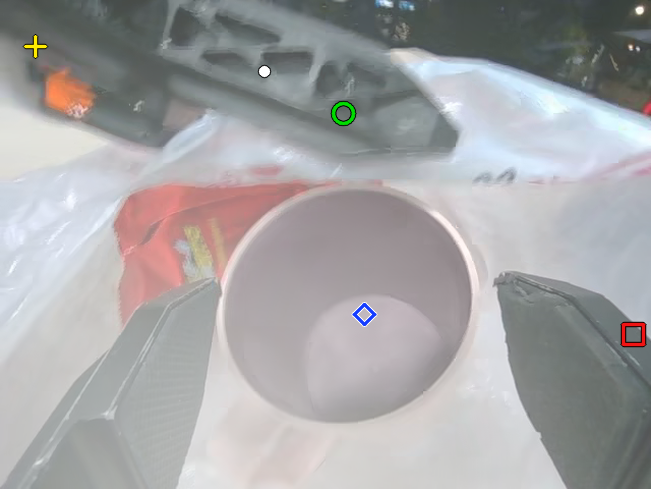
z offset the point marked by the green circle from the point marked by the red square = 1.0 inches
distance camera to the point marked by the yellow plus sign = 3.2 inches
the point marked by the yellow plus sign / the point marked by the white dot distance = 1.9 inches
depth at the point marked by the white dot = 3.4 inches
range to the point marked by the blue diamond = 7.6 inches
